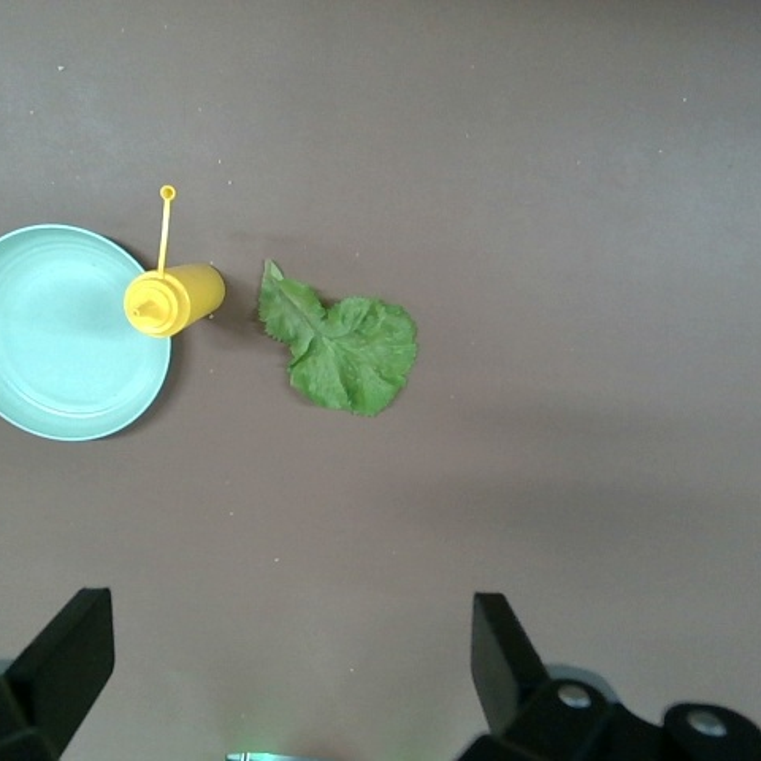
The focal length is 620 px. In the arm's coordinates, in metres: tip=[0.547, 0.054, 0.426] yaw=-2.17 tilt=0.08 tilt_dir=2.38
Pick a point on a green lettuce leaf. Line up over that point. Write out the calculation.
Green lettuce leaf: pixel (354, 347)
Spot straight below the gripper: (327, 362)
Gap right in the image ≈ 0.025 m
Gap up in the image ≈ 0.012 m
Image right, in the arm's axes = (cos(yaw), sin(yaw)) = (cos(-2.17), sin(-2.17)) = (-0.564, -0.826)
Image up, in the arm's axes = (-sin(yaw), cos(yaw)) = (0.826, -0.564)
Move = gap right × image right + gap up × image up = 0.025 × (-0.564, -0.826) + 0.012 × (0.826, -0.564) = (-0.004, -0.027) m
New position = tip + move = (0.547, 0.054) + (-0.004, -0.027) = (0.543, 0.027) m
Length of the move = √((-0.004)² + (-0.027)²) = 0.027 m
Lined up already (within 0.02 m)? 0.027 ≥ 0.02, so no
